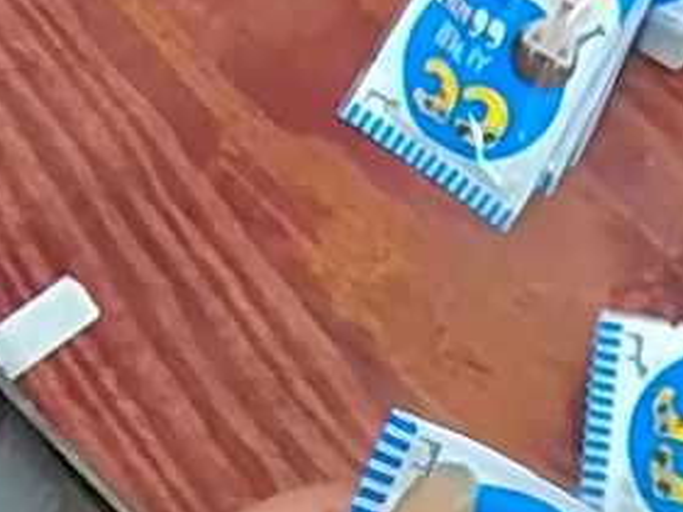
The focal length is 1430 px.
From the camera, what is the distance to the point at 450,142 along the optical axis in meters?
0.441

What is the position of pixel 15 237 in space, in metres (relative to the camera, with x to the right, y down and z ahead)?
(-0.098, -0.005, 0.451)

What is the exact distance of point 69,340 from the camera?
0.438 meters

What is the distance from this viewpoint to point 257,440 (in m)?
0.419

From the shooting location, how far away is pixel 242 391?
0.424 metres

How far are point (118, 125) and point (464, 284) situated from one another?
12.4 centimetres

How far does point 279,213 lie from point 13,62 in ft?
0.346

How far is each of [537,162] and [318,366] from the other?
9.1cm

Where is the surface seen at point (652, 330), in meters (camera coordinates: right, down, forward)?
(0.088, 0.021, 0.397)

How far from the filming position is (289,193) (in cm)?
45.0

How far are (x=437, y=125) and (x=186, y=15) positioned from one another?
98 millimetres

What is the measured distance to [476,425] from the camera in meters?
0.413

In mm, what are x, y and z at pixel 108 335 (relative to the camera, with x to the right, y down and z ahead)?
(-69, 24, 438)

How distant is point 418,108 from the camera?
1.460 feet

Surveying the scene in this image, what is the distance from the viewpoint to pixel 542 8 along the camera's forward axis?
42.1 centimetres

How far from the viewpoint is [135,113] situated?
468 millimetres
